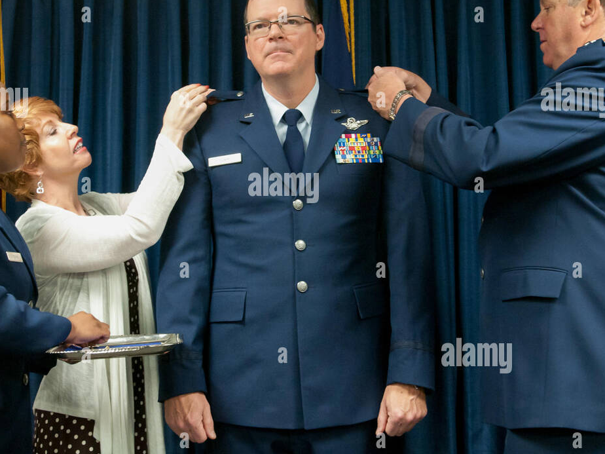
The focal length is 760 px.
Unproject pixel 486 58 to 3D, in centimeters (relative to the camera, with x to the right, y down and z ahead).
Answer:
(72, -66, 296)

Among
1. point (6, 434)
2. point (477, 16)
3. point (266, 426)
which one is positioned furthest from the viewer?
point (477, 16)

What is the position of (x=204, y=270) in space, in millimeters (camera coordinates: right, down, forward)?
(-279, 123, 2152)

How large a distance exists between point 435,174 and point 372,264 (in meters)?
0.36

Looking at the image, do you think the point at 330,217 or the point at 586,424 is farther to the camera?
the point at 330,217

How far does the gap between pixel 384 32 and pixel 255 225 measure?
1219 mm

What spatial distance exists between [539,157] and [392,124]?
411mm

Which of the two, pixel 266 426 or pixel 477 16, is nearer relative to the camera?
pixel 266 426

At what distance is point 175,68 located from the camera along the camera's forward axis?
2927 mm

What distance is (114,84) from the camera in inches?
115

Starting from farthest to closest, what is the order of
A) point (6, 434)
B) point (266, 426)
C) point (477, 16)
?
point (477, 16) > point (266, 426) > point (6, 434)

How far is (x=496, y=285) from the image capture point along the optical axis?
1969 mm

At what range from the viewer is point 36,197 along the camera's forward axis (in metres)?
2.24

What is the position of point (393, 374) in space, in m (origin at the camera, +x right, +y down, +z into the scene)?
(0.25, 0.40, 2.09)

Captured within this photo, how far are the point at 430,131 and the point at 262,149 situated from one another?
50 centimetres

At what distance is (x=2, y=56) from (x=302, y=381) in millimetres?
1720

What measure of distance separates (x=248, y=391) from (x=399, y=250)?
1.89 feet

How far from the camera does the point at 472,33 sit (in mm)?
2931

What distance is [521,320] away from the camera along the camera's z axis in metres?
1.90

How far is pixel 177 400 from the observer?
2093 mm

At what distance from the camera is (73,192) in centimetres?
227

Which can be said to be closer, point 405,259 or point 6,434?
point 6,434

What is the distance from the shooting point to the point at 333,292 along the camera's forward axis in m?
2.12
